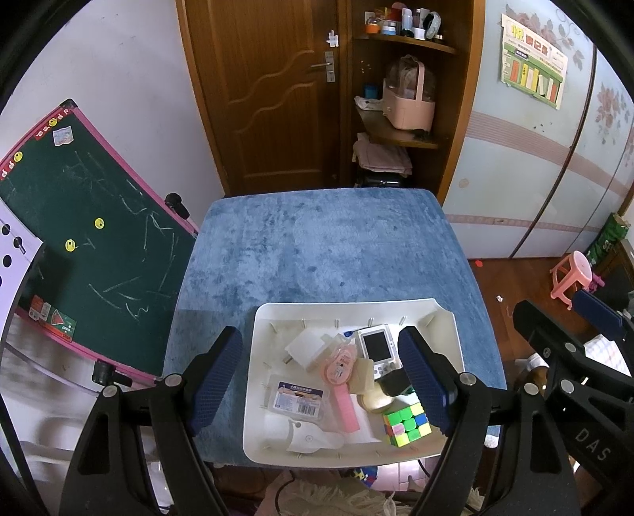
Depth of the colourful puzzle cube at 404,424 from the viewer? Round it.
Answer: 28 centimeters
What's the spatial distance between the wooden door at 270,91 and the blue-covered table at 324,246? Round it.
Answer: 111 centimeters
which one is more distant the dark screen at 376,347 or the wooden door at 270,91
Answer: the wooden door
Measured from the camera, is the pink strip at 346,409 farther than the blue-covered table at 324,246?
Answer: nope
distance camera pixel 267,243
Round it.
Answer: 56 centimeters
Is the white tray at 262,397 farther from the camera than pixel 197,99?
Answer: nope
